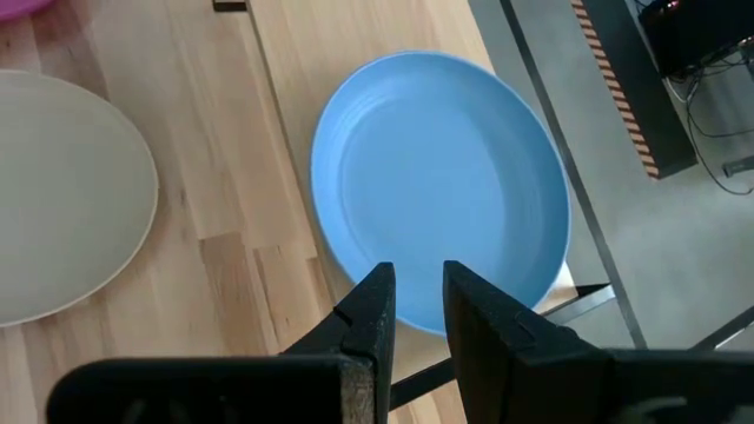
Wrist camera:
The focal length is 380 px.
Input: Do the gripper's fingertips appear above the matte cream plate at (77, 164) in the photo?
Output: No.
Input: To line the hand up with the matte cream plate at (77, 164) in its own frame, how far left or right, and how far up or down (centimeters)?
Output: 28 cm to the left, 2 cm down.
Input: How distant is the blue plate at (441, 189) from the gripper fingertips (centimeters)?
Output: Around 16 cm.
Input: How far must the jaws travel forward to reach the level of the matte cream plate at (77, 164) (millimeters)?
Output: Around 227 mm.
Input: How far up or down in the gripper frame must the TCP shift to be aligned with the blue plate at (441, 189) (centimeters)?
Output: 2 cm down.
